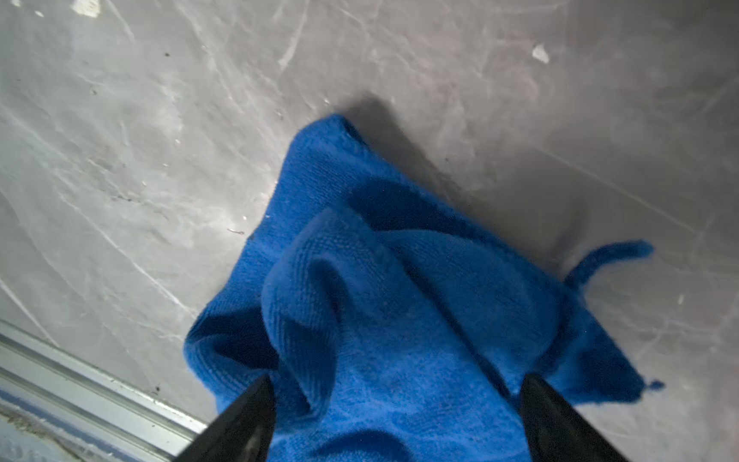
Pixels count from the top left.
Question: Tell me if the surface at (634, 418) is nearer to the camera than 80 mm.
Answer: no

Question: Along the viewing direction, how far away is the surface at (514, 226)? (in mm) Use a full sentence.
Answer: Seen from the camera, the surface at (514, 226) lies at a depth of 107 mm.

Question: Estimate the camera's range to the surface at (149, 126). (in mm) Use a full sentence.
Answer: In camera coordinates, the surface at (149, 126) has a depth of 132 mm.

